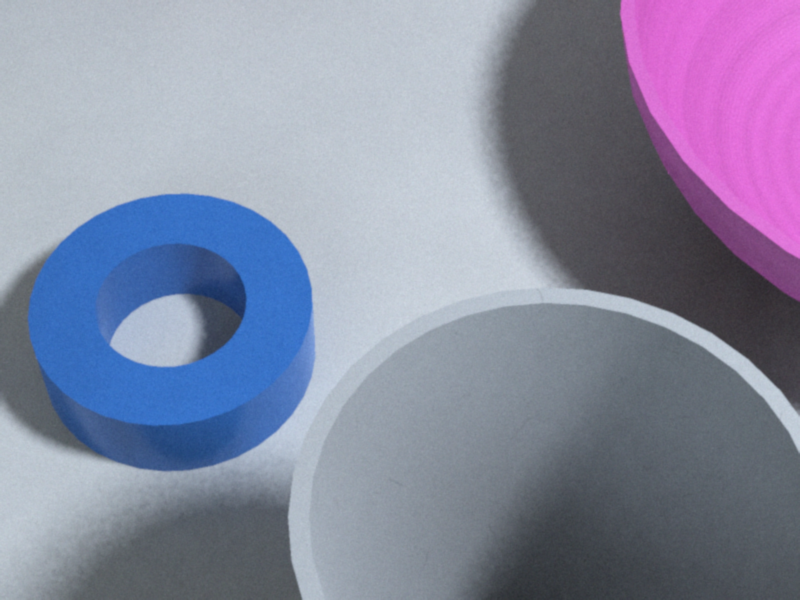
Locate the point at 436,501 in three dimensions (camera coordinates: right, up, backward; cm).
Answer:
(0.6, -3.6, -28.0)

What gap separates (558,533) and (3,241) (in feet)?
0.504

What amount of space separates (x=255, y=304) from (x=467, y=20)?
0.382 ft

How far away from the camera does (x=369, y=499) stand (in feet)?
0.855

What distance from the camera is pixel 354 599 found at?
26.4 cm

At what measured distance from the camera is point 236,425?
1.068 ft

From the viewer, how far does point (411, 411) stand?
258 millimetres

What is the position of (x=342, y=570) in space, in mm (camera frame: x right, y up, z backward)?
(-9, -43, -253)

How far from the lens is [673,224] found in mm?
373

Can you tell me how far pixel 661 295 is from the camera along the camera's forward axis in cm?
36.1

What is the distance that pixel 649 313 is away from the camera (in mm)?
249

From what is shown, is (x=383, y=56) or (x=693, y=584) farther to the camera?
(x=383, y=56)

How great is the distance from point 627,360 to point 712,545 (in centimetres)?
3.7

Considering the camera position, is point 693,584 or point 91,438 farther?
point 91,438

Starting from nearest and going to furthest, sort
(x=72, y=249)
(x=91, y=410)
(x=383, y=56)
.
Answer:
(x=91, y=410), (x=72, y=249), (x=383, y=56)

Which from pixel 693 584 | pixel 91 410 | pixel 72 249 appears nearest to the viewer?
pixel 693 584

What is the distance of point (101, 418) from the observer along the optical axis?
32.0cm

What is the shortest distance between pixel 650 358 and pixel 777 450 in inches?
1.00

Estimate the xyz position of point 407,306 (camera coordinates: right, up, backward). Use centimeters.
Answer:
(0.2, -0.1, -35.9)

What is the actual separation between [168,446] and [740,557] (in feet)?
0.406

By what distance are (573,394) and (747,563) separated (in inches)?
1.55

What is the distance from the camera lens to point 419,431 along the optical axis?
10.34 inches
